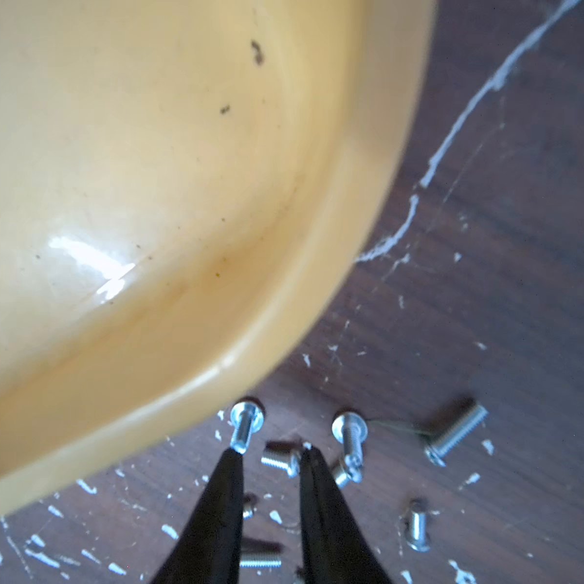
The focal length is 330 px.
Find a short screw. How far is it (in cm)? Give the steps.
Pixel: (348, 427)
Endpoints: (344, 412), (362, 469)
Size in pixels = √((362 − 344)² + (469 − 412)²) = 60 px
True size ≈ 2.0 cm
Distance from the camera = focal length × true size ÷ size in pixels = 330 × 2.0 ÷ 60 = 11.0 cm
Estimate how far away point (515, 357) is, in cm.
10.0
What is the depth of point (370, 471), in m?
0.118
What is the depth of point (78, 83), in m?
0.093
